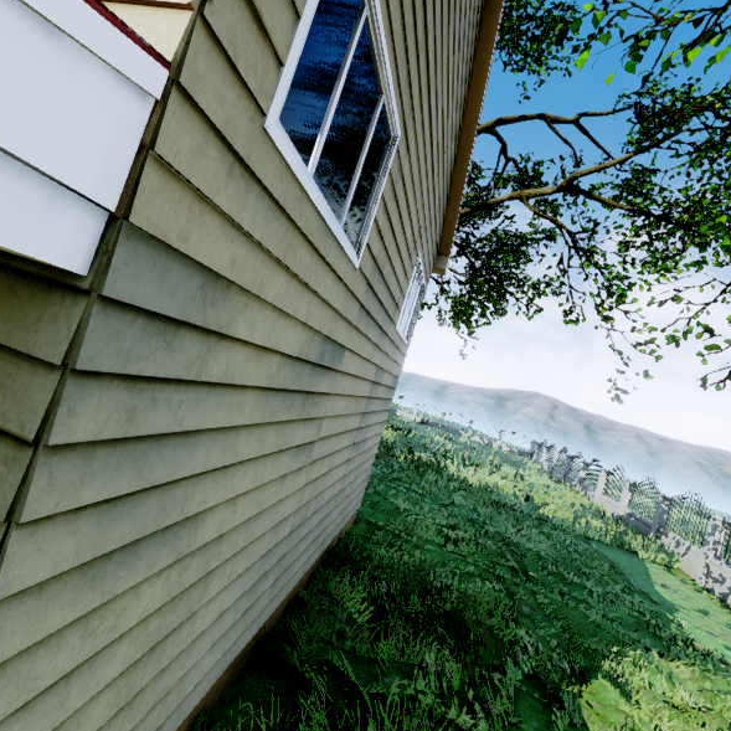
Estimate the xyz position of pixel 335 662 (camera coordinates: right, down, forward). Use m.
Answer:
(-0.33, 3.29, 4.54)

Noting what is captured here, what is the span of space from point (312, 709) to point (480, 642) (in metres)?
2.89

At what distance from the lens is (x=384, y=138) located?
3542mm

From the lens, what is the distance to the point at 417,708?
431 centimetres

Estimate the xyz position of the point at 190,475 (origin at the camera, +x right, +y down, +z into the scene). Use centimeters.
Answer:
(-92, 58, 210)

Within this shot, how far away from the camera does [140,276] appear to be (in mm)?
1395

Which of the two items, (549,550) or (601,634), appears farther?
(549,550)

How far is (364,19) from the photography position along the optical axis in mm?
2457

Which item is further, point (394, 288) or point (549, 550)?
point (549, 550)

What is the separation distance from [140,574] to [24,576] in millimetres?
678

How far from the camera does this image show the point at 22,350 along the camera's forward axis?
50.0 inches

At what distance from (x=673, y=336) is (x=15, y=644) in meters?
19.3

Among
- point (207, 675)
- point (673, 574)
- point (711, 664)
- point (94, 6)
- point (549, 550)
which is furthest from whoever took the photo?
point (673, 574)

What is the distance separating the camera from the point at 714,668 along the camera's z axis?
729 centimetres

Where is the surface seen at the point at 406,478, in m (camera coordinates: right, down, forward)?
(1.56, 4.26, 15.23)

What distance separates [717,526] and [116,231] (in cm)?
1831

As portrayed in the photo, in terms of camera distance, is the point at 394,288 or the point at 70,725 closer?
the point at 70,725

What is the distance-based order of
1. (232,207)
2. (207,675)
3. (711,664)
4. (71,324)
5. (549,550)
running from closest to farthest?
1. (71,324)
2. (232,207)
3. (207,675)
4. (711,664)
5. (549,550)

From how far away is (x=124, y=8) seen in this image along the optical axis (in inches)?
53.0

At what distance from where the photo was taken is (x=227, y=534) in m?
2.76

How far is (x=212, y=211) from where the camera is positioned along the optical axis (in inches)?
65.1

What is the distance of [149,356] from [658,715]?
7.38 metres

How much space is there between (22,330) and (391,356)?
604 cm
